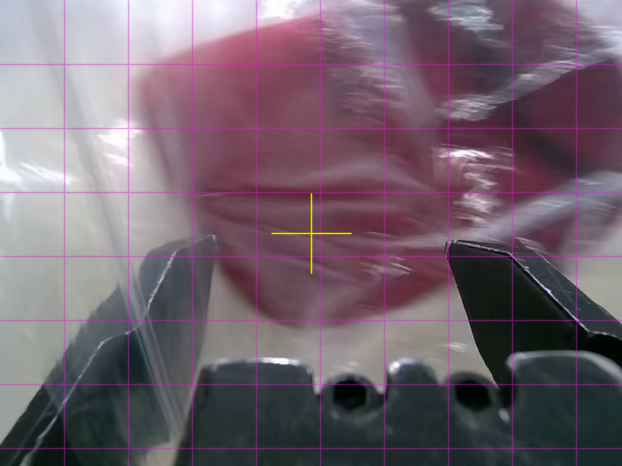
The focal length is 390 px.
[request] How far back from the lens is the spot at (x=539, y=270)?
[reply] 7.2 cm.
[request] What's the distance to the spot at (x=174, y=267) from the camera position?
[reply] 7.4 cm.
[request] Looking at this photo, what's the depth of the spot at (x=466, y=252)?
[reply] 9.3 cm.
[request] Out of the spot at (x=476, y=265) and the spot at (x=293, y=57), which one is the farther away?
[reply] The spot at (x=293, y=57).
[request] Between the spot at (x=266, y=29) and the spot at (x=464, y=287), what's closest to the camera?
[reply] The spot at (x=464, y=287).
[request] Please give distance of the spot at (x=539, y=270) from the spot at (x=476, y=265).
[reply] 1.8 cm.
